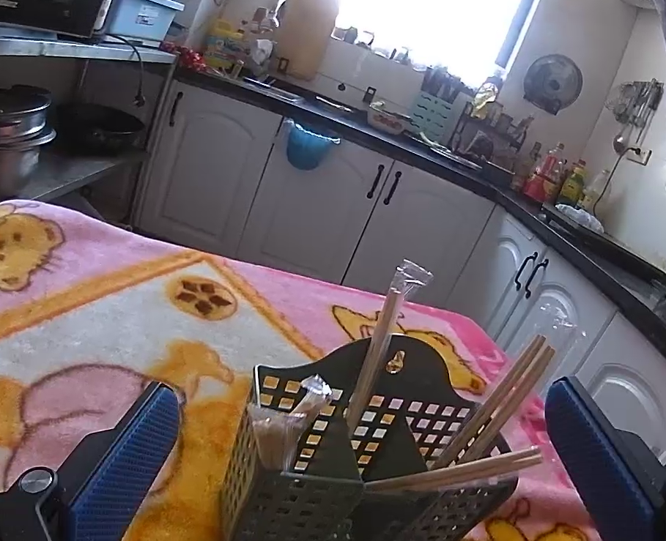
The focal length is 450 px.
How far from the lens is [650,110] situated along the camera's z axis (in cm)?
152.7

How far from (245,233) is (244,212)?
0.256 ft

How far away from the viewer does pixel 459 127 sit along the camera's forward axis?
6.372ft

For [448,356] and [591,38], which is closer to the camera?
[448,356]

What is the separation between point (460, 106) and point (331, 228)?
0.915 metres

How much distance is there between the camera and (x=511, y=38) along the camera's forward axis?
1.885 meters

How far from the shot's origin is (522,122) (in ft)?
6.258

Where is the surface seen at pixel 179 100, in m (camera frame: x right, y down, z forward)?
(-0.541, -0.591, 1.441)

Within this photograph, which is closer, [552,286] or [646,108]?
[552,286]

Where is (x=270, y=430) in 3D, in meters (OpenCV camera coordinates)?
(-0.024, 0.060, 0.160)

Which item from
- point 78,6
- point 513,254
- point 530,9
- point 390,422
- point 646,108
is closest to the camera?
point 390,422

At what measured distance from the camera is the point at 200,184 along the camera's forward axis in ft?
5.098

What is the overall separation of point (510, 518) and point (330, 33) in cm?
199.3

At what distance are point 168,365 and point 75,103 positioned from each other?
131.7 centimetres

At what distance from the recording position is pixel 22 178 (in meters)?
0.786

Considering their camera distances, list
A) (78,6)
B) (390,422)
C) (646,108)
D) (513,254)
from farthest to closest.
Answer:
(646,108), (513,254), (78,6), (390,422)

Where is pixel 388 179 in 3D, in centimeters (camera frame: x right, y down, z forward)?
(19.2, -31.5, 153.9)

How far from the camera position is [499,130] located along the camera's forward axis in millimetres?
1898

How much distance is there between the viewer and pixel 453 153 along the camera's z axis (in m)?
1.915

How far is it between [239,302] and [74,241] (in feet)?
0.770

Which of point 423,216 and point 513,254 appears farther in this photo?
point 423,216

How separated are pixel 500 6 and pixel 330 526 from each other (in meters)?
2.327

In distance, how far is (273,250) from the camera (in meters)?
1.652
